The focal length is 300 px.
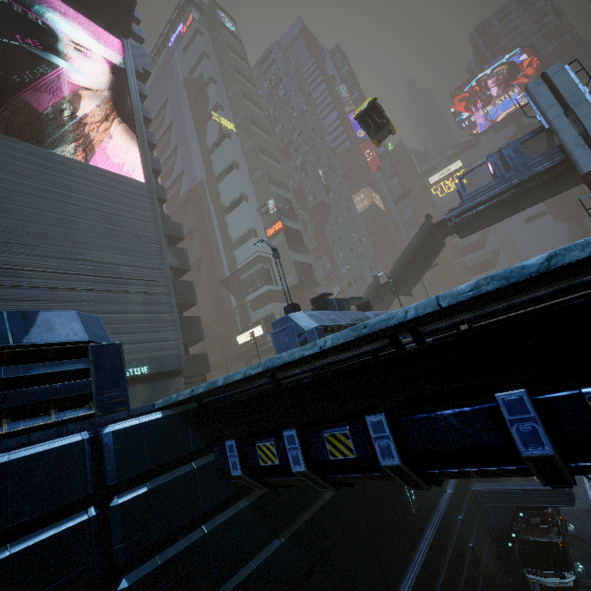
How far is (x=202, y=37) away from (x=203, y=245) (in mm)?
38949

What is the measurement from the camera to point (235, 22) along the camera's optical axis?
6084 centimetres

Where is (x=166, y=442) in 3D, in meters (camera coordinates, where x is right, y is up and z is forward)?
(-2.08, -2.38, 4.77)

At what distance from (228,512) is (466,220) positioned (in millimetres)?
27177

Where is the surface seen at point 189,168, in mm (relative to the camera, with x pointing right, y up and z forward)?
(-18964, 22773, 53000)

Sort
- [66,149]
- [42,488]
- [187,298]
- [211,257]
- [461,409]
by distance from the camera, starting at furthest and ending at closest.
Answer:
[211,257]
[66,149]
[187,298]
[42,488]
[461,409]

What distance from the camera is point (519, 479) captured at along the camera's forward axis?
22094 millimetres

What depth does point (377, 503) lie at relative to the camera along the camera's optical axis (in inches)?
335

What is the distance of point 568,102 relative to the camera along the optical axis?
20.1m

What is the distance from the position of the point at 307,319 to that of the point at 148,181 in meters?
17.3

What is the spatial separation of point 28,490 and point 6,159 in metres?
18.3

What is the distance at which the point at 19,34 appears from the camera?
35.5 meters

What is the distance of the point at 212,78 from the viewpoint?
5100 centimetres

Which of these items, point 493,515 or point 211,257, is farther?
point 211,257

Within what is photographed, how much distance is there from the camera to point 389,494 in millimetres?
9109

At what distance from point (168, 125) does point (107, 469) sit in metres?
69.1

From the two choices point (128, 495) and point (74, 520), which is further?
point (128, 495)

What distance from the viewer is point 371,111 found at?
18.6 metres

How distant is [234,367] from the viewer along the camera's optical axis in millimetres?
43469

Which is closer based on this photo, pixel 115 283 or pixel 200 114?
pixel 115 283

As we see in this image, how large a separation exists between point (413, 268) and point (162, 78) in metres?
66.0

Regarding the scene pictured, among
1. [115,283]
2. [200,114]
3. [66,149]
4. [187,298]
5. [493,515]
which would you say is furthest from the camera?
[200,114]

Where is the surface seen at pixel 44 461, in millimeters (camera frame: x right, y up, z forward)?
(-3097, -2048, 3650)
